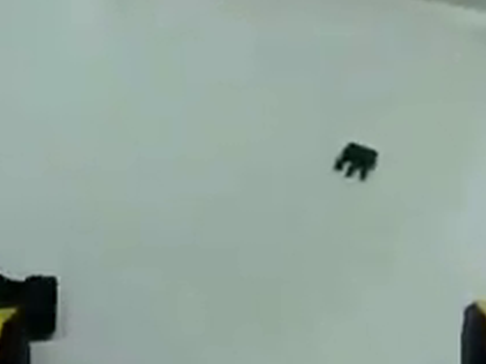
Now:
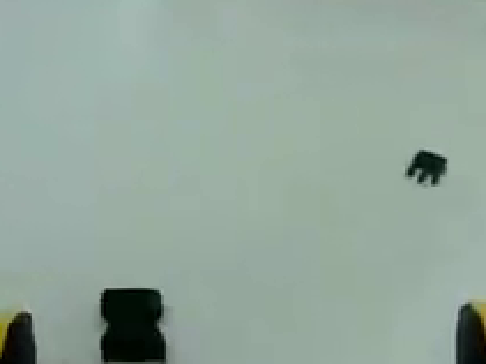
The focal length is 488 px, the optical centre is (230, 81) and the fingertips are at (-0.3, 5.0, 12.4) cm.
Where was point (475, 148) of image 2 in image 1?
[414, 147]
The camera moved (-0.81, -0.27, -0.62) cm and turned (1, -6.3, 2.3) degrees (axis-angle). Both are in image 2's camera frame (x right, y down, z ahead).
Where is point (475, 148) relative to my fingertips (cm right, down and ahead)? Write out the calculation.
Same point in image 1: (414, 147)
Lens distortion: too large to triangulate
Estimated depth ≈ 26.9 cm
Right of the camera ≈ 15.0 cm
Down from the camera ≈ 4.1 cm
Offset = (right, down, depth) − fingertips = (15.0, 4.1, 26.9) − (-0.3, 5.0, 12.4) = (15.3, -0.9, 14.5) cm
Between the fingers? no
